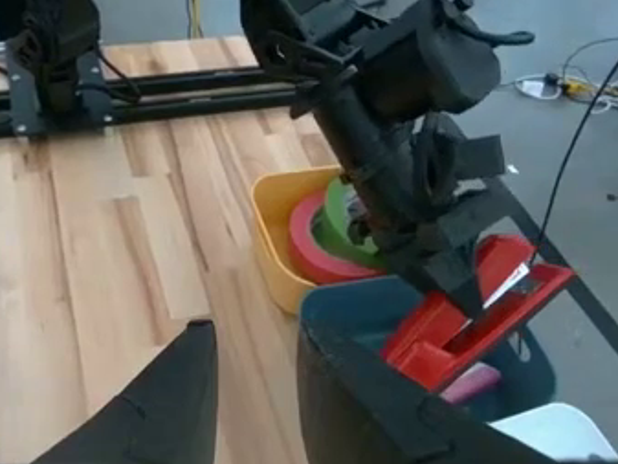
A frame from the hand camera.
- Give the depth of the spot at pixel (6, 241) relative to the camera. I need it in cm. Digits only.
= 59.7
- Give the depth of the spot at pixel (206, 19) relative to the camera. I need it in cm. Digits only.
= 262.0
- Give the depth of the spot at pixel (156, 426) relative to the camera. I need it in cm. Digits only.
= 6.3
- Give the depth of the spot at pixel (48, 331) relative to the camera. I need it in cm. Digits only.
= 54.1
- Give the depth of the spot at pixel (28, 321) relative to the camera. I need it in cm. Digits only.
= 54.2
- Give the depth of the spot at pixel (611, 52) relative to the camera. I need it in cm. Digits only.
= 295.3
